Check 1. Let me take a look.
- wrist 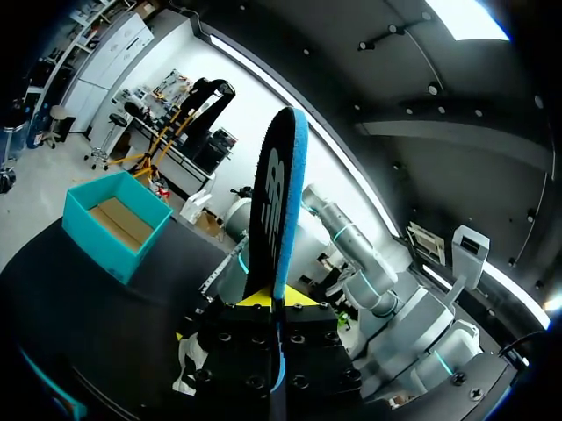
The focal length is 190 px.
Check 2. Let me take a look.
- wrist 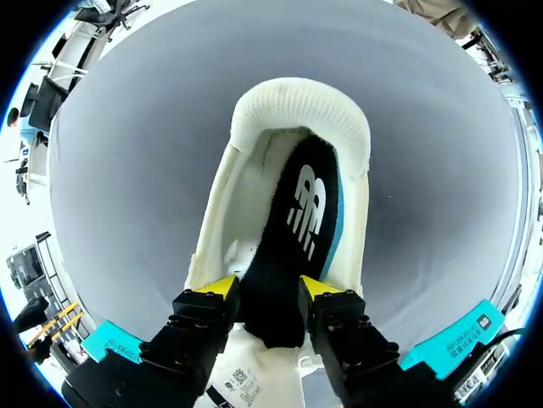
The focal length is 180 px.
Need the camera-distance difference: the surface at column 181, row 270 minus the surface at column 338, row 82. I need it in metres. 0.05 meters.
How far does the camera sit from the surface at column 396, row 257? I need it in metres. Roughly 0.16 meters.
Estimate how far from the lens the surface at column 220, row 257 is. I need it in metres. 0.10 meters, roughly.
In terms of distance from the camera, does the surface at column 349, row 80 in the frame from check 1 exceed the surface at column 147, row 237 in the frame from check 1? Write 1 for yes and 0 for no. 1
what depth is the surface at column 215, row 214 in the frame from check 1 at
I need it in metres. Somewhere near 3.22 meters.
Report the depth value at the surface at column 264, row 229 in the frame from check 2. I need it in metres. Its depth is about 0.13 meters.
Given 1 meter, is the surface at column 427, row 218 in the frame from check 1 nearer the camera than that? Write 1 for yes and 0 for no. 0
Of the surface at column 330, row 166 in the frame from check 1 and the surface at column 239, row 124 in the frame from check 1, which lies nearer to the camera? The surface at column 239, row 124 in the frame from check 1 is closer to the camera.
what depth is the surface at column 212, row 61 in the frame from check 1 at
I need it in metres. Roughly 2.28 meters from the viewpoint.
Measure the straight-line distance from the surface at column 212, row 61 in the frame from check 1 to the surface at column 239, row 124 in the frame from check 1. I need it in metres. Approximately 1.40 meters.
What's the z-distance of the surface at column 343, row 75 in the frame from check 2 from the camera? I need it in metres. 0.13 meters from the camera.
